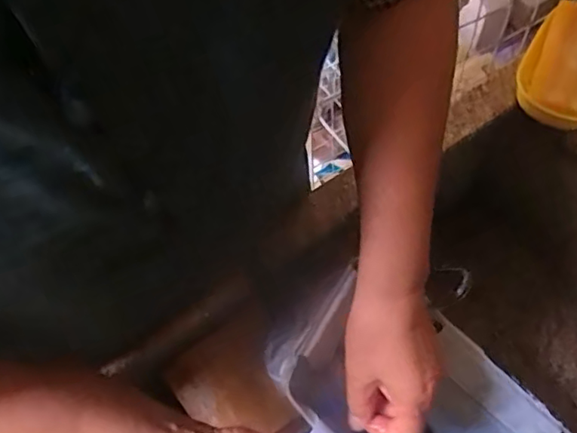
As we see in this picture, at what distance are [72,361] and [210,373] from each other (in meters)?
0.204

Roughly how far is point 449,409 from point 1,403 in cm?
36.4

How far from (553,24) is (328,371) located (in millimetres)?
399

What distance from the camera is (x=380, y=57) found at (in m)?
0.357

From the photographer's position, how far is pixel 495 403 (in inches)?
18.85

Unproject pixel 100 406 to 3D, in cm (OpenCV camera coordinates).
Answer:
(-12.2, 12.6, 34.5)

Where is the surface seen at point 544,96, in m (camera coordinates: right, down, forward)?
(0.242, -0.107, 0.529)

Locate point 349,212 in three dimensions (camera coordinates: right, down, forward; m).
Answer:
(0.057, 0.001, 0.506)

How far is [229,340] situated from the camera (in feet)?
1.814

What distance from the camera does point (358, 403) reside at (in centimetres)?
39.9

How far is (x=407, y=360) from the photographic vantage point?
1.195 feet

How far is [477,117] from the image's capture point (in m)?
0.562

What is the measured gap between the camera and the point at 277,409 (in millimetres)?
525

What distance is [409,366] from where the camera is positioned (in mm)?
364

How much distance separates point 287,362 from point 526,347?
1.347 ft

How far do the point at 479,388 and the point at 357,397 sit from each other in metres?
0.145

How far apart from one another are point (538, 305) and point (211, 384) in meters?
0.430

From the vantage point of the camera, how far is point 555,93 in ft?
1.724
